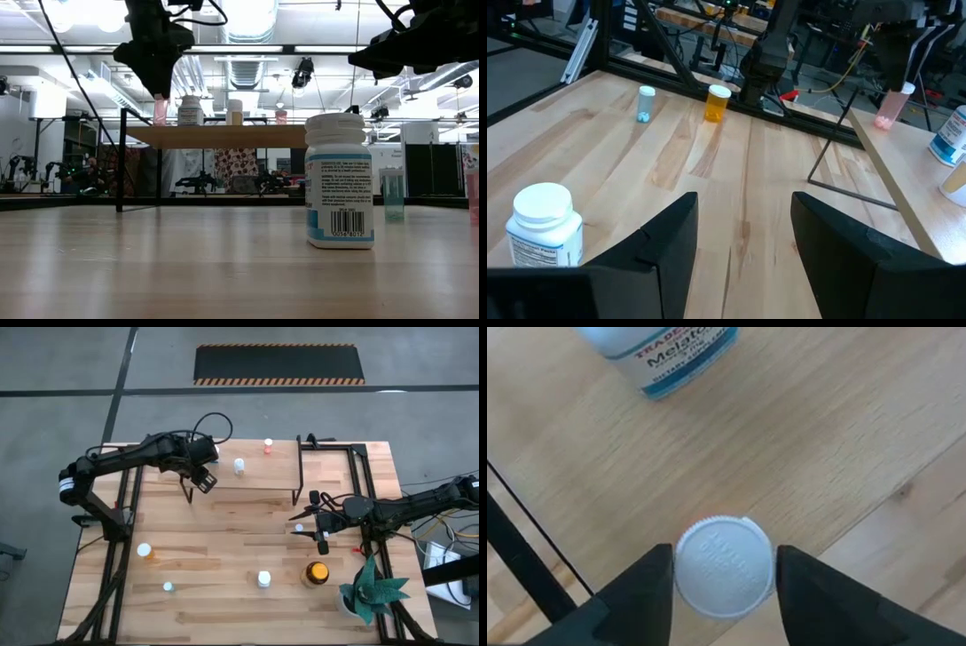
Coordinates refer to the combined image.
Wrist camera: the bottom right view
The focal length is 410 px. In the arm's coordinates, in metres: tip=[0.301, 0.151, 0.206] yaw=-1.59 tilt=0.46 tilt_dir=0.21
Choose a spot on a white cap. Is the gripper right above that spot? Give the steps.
White cap: pixel (722, 567)
Going straight down, the gripper lands at: (726, 561)
Gap right in the image ≈ -0.001 m
Gap up in the image ≈ -0.001 m
Image right, in the arm's axes = (cos(yaw), sin(yaw)) = (cos(-1.59), sin(-1.59)) = (-0.019, -1.000)
Image up, in the arm's axes = (-sin(yaw), cos(yaw)) = (1.000, -0.019)
Move = gap right · image right + gap up · image up = -0.001 · (-0.019, -1.000) + (-0.001) · (1.000, -0.019) = (-0.001, 0.001) m
Goal = tip + move = (0.301, 0.151) + (-0.001, 0.001) = (0.300, 0.152) m
Length of the move = √((-0.001)² + 0.001²) = 0.001 m
Lined up (within 0.02 m)? 0.001 < 0.02, so yes
